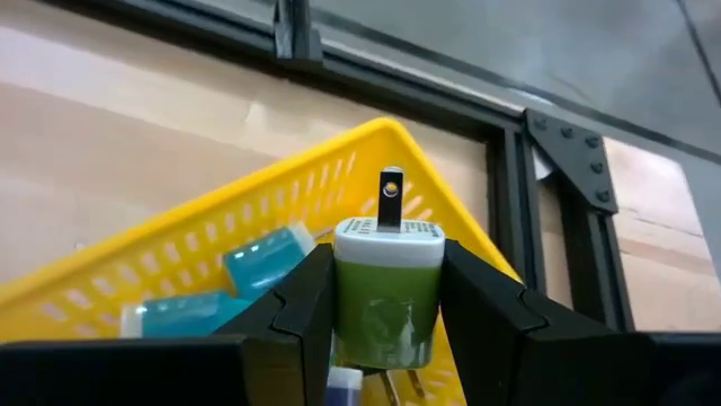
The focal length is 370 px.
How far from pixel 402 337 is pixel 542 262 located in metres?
0.134

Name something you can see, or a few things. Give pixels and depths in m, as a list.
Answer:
- yellow tray (180, 271): 0.127 m
- green charger (386, 296): 0.089 m

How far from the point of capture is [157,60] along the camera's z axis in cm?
19.4

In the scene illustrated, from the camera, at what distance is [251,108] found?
20.0cm

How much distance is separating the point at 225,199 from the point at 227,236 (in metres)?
0.019

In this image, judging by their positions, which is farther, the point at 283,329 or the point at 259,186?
the point at 259,186

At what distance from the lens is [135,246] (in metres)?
0.108

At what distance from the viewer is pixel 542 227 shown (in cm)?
22.6

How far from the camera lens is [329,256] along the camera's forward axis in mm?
94

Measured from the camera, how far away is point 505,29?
1.923m

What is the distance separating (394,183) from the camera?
0.094 metres

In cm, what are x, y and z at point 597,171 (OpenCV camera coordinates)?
(15.2, -1.7, 23.0)

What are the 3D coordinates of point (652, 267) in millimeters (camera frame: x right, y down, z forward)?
(197, 46, 242)

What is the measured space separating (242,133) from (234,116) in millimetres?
11

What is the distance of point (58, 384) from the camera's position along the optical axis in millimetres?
35

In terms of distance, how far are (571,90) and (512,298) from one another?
2.194m

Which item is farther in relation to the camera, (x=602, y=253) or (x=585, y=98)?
(x=585, y=98)

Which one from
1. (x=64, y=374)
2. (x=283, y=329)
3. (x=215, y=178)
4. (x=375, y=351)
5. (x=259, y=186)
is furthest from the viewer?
(x=215, y=178)
